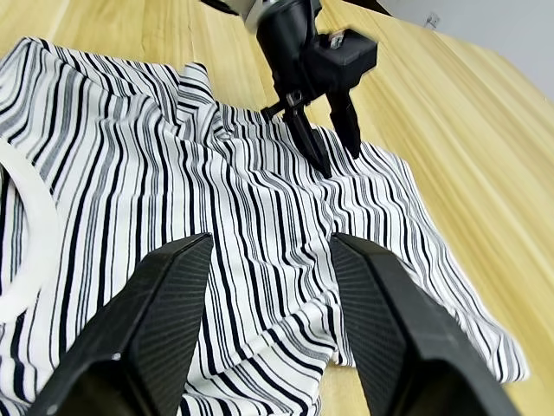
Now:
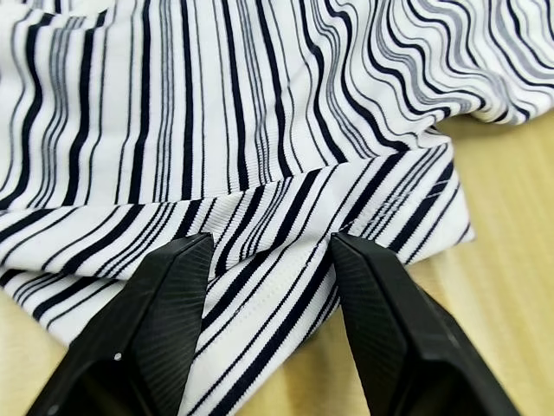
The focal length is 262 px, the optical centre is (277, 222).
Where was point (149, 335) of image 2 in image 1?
on the gripper
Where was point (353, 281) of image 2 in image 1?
on the gripper
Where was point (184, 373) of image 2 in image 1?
on the gripper
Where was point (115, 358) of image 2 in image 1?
on the gripper
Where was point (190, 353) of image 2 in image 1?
on the gripper
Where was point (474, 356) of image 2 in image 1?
on the gripper
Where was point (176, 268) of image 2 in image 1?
on the gripper
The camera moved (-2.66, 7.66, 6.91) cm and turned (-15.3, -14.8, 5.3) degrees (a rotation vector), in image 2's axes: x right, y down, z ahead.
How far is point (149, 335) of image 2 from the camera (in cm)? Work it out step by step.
In image 1: it moves with the camera, so can't triangulate
Depth: about 5.8 cm
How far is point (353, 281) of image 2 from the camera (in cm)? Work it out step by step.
In image 1: it moves with the camera, so can't triangulate
Depth: about 7.8 cm
